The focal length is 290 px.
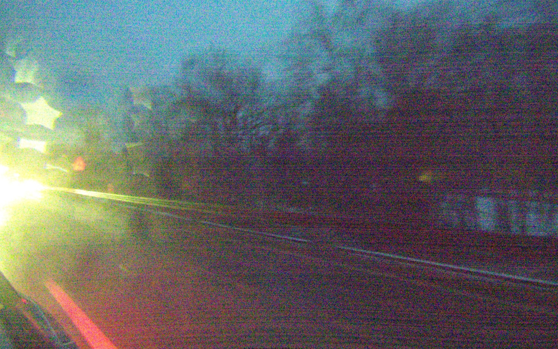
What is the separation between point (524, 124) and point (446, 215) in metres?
8.95

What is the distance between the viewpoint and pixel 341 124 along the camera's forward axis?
1225 inches

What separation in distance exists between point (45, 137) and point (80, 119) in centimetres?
6451

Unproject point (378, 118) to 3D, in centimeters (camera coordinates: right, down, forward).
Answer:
(1116, -575, 3105)

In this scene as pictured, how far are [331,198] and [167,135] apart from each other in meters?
29.9

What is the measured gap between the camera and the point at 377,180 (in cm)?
2766

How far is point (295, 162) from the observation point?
3467cm

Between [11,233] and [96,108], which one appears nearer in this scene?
[11,233]

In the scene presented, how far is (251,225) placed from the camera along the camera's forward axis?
29.0 metres

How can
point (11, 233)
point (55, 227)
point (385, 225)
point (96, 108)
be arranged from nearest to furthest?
1. point (11, 233)
2. point (55, 227)
3. point (385, 225)
4. point (96, 108)

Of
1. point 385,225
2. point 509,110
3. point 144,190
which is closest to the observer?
point 509,110

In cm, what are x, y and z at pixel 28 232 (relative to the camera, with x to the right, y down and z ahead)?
(-705, 165, 830)

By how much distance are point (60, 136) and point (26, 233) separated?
17.4 meters

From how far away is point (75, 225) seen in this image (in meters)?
9.75

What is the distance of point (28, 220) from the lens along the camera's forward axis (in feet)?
35.8

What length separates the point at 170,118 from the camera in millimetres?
44051

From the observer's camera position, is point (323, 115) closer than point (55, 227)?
No

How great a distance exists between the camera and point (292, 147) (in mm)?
39735

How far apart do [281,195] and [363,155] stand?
30.2ft

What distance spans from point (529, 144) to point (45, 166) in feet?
177

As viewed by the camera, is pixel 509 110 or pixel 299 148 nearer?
pixel 509 110

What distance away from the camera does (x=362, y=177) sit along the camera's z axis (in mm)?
30656

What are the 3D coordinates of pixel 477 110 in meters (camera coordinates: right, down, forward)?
(21.28, -6.38, 30.40)
